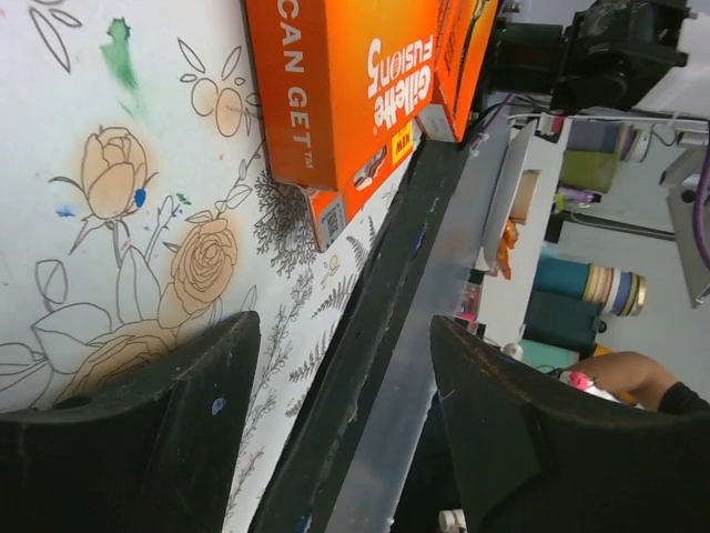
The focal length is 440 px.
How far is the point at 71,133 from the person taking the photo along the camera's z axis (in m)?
0.081

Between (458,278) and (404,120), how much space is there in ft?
1.685

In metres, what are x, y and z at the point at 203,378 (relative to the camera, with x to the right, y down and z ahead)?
(-0.032, 0.024, 0.096)

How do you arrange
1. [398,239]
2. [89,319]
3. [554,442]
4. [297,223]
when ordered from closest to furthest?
1. [554,442]
2. [89,319]
3. [297,223]
4. [398,239]

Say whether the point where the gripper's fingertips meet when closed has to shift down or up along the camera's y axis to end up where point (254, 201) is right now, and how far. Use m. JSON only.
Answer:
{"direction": "up", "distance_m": 0.040}

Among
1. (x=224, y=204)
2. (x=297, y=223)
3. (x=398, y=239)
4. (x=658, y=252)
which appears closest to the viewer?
(x=224, y=204)

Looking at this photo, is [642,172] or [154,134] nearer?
[154,134]

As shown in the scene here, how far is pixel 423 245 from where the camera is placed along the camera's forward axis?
0.378 metres

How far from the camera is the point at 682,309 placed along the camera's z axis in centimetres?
257.6

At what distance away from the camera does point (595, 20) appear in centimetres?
36.2

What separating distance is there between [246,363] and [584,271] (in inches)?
106.90

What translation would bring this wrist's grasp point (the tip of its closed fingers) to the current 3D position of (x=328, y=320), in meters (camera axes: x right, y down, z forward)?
(-0.007, 0.007, 0.071)

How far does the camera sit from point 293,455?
0.756 ft

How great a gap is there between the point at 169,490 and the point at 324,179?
0.091m

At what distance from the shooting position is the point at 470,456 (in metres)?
0.101

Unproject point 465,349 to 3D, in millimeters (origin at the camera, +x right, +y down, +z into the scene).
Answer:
(30, 20, 109)

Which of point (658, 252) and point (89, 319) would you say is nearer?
point (89, 319)

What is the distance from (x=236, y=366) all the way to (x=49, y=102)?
0.077 metres

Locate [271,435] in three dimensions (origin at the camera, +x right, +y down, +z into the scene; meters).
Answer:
(-0.033, 0.073, 0.192)

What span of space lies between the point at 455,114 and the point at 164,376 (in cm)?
23.1

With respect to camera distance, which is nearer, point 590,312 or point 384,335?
point 384,335

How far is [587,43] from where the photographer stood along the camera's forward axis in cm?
35.6

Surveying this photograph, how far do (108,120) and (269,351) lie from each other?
10.7cm

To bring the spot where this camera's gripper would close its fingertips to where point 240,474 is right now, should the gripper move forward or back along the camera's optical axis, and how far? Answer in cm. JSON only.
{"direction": "forward", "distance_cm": 2.5}

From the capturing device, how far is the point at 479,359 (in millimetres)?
101

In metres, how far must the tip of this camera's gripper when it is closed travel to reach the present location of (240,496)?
0.092

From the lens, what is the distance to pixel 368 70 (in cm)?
13.7
